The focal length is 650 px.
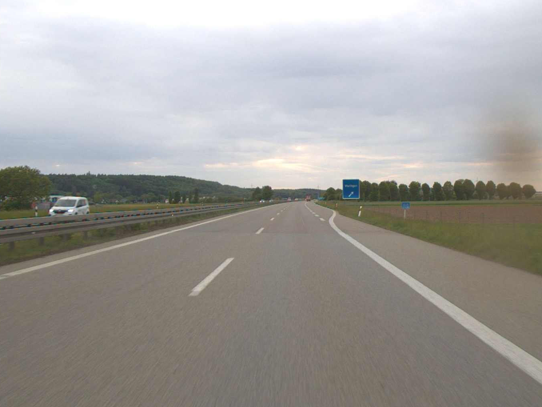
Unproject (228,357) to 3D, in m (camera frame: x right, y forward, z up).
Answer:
(-0.41, 6.30, -1.42)

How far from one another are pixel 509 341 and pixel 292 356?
251cm

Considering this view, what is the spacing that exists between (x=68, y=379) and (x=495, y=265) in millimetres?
11885

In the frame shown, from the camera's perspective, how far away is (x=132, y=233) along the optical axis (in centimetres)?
2739

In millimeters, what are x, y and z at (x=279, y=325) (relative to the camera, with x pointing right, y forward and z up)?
(106, 7882, -1409)

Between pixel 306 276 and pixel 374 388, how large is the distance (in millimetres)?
7490

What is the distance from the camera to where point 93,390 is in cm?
523

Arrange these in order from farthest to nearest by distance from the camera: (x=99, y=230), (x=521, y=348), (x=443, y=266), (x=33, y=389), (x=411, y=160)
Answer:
1. (x=411, y=160)
2. (x=99, y=230)
3. (x=443, y=266)
4. (x=521, y=348)
5. (x=33, y=389)

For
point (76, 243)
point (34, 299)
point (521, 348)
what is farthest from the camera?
point (76, 243)

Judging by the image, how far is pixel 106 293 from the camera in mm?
10518

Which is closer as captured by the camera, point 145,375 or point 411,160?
point 145,375

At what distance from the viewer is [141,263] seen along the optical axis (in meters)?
15.1

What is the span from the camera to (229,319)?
820 centimetres

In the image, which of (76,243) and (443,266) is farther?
(76,243)

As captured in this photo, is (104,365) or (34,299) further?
(34,299)

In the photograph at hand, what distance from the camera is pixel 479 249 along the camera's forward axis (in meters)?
18.6

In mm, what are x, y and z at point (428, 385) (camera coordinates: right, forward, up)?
(1302, 5290, -1436)

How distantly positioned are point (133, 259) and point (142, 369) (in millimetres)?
10390

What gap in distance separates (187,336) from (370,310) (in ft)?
9.01

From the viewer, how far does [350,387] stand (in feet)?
17.4

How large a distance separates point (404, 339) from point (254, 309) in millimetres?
2680

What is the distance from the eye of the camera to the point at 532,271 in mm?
13994

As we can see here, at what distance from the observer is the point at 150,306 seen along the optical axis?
9.15 metres
